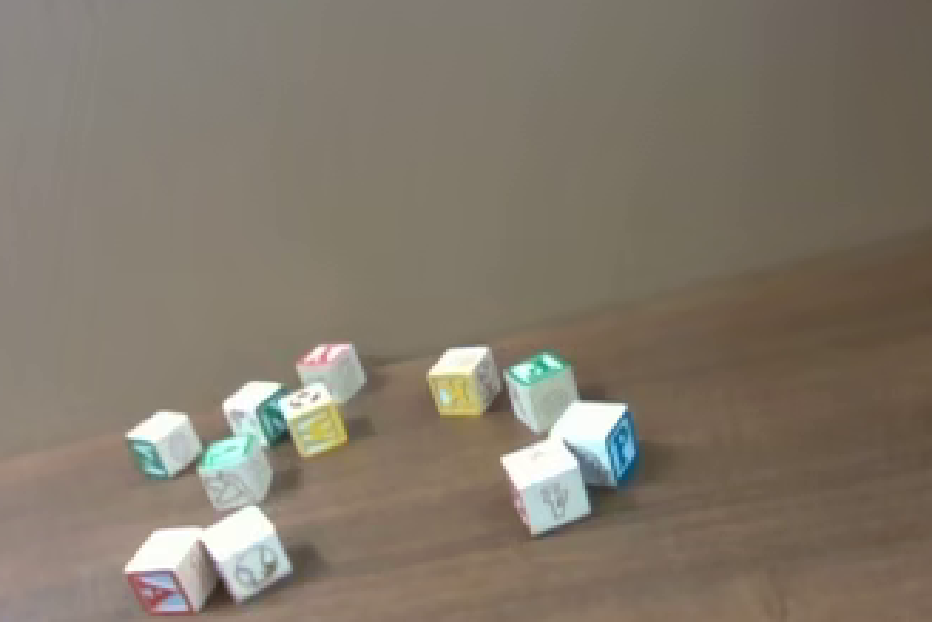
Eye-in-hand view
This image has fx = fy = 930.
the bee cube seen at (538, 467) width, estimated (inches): 1.2
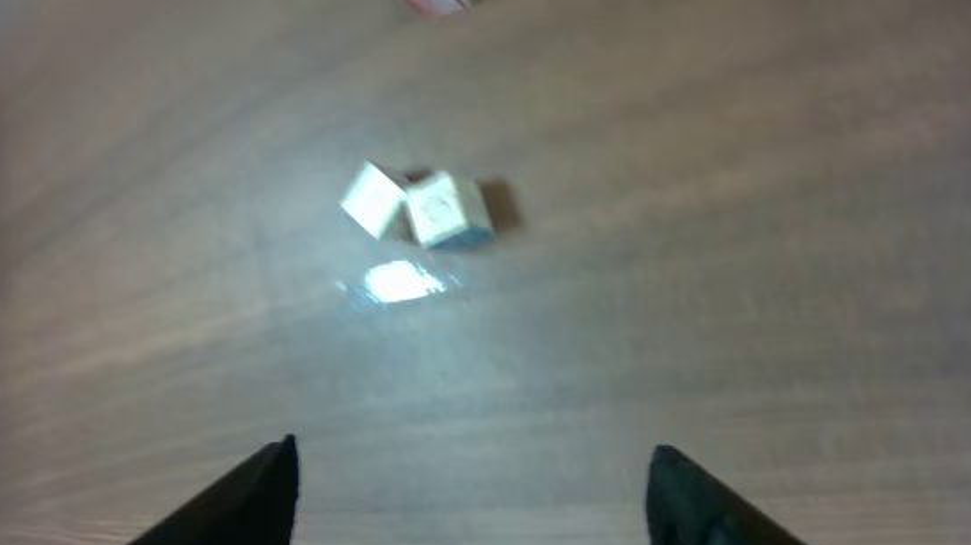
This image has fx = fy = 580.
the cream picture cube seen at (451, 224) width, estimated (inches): 1.6
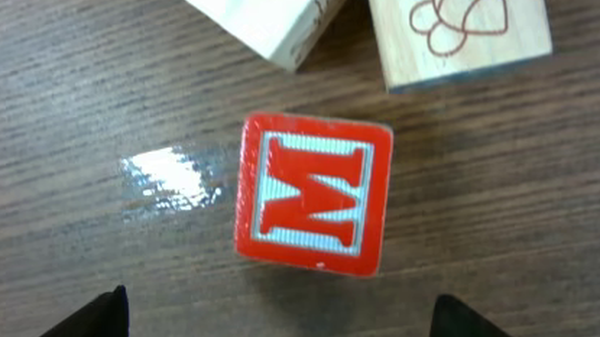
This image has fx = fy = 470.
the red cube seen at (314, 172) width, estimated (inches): 1.2
